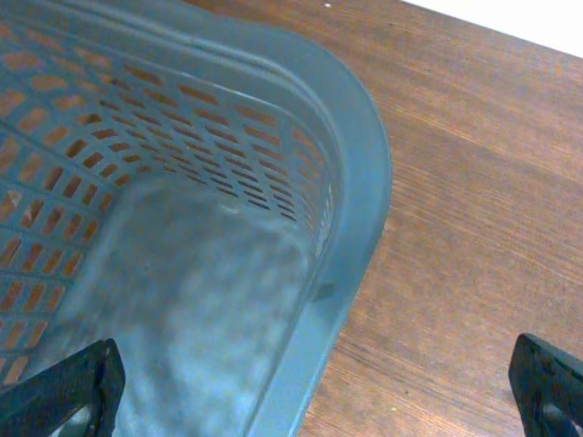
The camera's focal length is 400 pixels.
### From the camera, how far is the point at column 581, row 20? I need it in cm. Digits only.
39.9

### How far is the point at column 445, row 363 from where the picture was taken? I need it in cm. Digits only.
38.5

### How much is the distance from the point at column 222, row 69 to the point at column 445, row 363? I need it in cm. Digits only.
35.1

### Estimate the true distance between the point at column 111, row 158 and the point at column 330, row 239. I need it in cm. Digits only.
32.5

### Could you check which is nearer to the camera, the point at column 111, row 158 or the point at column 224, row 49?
point at column 224, row 49

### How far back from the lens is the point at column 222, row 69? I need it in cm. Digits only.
17.2

